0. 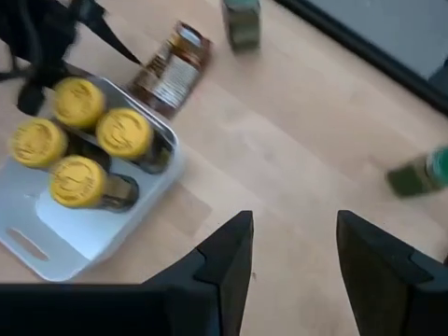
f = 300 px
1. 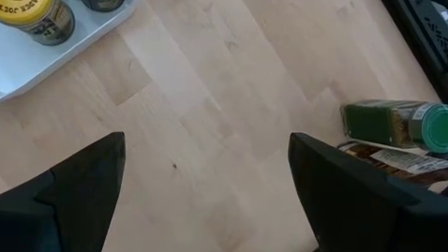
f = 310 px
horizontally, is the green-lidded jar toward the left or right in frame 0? right
